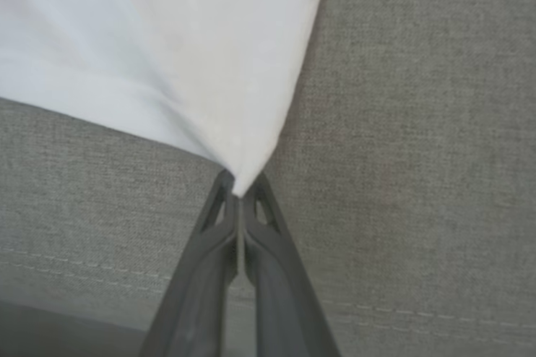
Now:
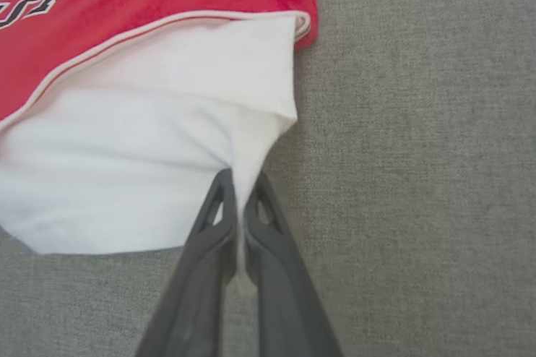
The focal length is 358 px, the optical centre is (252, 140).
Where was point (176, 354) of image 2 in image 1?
on the gripper
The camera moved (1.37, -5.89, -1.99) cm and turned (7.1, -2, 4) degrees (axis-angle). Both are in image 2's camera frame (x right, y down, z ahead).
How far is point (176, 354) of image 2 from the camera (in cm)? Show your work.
In image 1: it moves with the camera, so can't triangulate
Depth ≈ 5.4 cm
